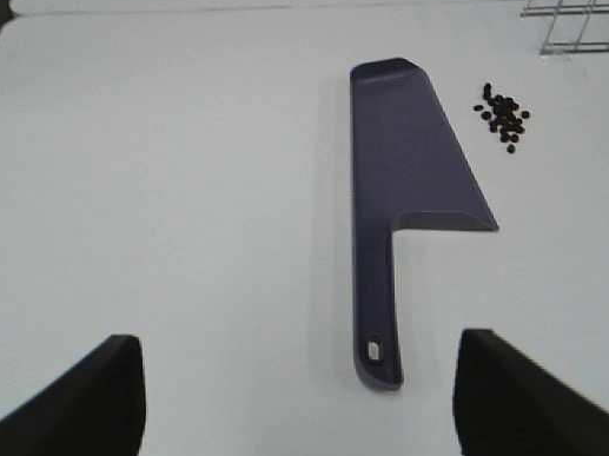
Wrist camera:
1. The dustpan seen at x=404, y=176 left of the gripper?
No
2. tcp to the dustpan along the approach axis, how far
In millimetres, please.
340 mm
